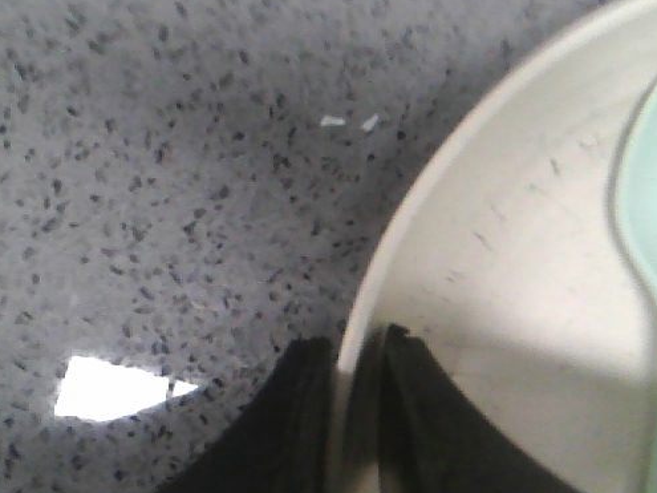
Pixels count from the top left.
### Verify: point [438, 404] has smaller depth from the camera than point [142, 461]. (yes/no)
Yes.

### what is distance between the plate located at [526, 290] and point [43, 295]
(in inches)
4.0

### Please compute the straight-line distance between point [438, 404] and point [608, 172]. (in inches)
3.0

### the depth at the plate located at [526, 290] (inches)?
5.5

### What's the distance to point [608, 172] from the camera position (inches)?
5.5

